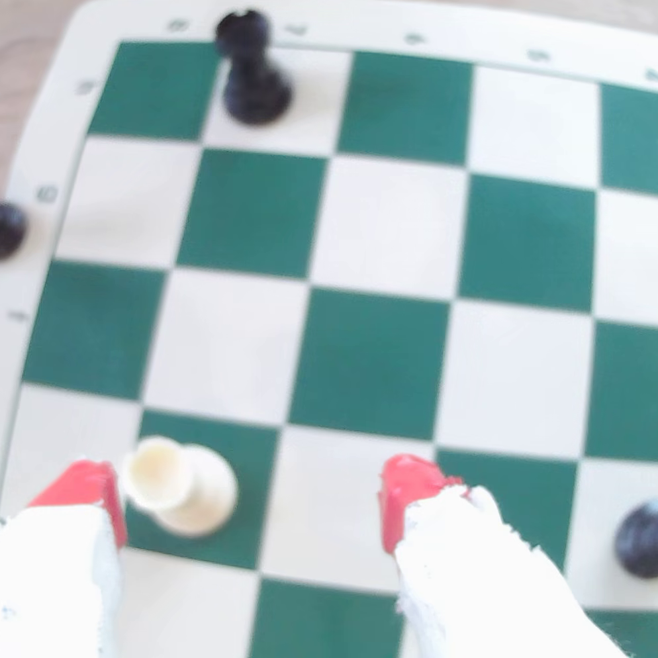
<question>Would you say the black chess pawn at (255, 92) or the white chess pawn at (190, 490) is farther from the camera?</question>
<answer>The black chess pawn is further away.</answer>
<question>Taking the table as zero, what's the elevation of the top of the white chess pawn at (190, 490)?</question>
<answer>It reaches 0.032 m.</answer>
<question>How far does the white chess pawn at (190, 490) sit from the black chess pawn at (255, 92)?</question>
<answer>My estimate is 0.111 m.</answer>
